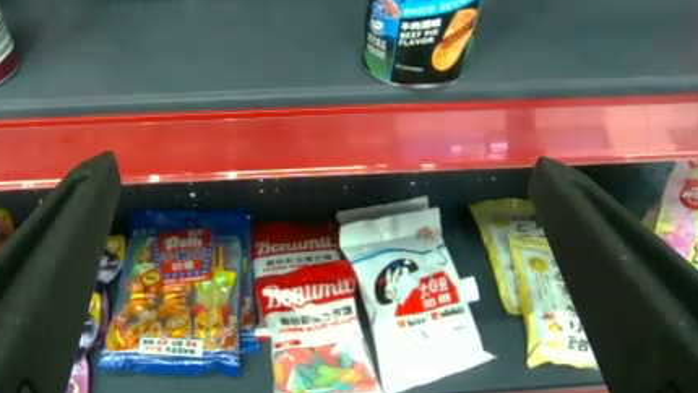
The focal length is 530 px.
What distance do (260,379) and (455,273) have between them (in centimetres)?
26.8

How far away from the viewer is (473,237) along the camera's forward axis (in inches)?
30.58

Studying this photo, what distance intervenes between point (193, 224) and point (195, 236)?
0.069ft

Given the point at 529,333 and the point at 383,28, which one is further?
the point at 529,333

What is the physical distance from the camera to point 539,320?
67.2 cm

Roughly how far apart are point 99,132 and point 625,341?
267 millimetres

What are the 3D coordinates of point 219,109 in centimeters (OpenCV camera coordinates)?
(-7.1, -4.8, 29.0)

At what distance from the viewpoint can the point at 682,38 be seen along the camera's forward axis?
388mm

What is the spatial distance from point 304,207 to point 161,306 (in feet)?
0.802

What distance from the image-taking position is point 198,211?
726 mm

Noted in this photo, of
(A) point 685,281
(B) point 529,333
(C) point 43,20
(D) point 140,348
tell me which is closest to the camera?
(A) point 685,281

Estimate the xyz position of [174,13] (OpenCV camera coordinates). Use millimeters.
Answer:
(-126, -132, 376)

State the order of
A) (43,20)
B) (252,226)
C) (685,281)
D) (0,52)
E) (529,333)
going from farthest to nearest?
(252,226), (529,333), (43,20), (0,52), (685,281)

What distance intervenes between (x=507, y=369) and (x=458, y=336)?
0.066 m

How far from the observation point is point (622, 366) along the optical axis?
9.8 centimetres

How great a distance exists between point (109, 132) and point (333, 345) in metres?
0.409

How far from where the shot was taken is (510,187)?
81.6 cm

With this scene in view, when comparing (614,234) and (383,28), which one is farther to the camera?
(383,28)

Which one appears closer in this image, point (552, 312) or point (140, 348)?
point (140, 348)

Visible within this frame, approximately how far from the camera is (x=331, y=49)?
13.61 inches

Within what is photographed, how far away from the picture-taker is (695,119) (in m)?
0.344

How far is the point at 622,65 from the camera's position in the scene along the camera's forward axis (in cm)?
35.4

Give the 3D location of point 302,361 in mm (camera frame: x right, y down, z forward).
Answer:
(-53, 185, 606)
